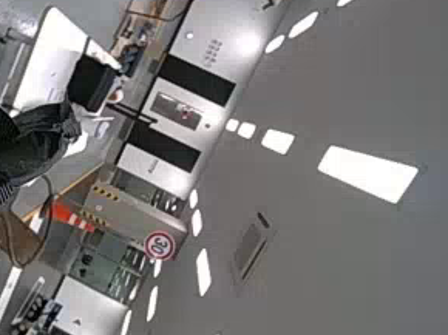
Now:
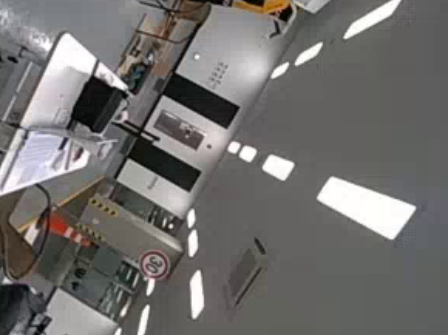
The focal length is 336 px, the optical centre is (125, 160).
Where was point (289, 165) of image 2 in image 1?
[289, 138]
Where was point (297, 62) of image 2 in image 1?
[291, 34]
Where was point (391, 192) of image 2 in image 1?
[392, 156]
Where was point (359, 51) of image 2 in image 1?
[355, 18]
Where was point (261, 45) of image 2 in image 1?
[255, 19]
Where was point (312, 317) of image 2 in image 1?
[319, 285]
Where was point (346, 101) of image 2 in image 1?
[343, 69]
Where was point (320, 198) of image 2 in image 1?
[321, 168]
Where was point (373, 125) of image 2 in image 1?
[371, 91]
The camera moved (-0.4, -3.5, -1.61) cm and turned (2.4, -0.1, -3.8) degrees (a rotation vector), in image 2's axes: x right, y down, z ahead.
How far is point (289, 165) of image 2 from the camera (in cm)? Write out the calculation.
Same point in image 1: (289, 138)
Lens distortion: small
Without the rotation = (289, 138) rotated by (-2.4, 0.1, 3.8) degrees = (290, 163)
Shift in y = 163 − 165 = -2 px, too small to triangulate
Estimated depth ≈ 443.8 cm
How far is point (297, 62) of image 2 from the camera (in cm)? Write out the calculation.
Same point in image 1: (291, 34)
Lens distortion: small
Without the rotation = (291, 34) rotated by (-2.4, 0.1, 3.8) degrees = (297, 61)
Shift in y = 61 − 62 = -1 px, too small to triangulate
Estimated depth ≈ 688.4 cm
